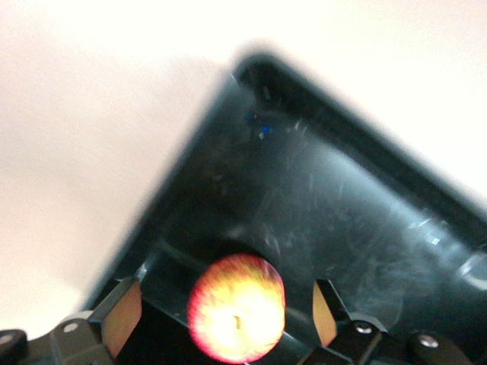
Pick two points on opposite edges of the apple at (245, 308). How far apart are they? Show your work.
Actual span ~ 6.7 cm
Edge pixels: (187, 308), (285, 308)
Apparent span = 285 - 187 = 98 px
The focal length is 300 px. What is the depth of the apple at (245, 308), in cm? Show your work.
Depth = focal length * actual span / apparent span = 300 * 6.7 / 98 = 20.5 cm
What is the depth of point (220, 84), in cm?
22.5
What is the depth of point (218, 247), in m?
0.26
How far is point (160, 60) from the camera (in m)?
0.23
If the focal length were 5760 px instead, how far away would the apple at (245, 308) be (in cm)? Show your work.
Depth = focal length * actual span / apparent span = 5760 * 6.7 / 98 = 393.8 cm
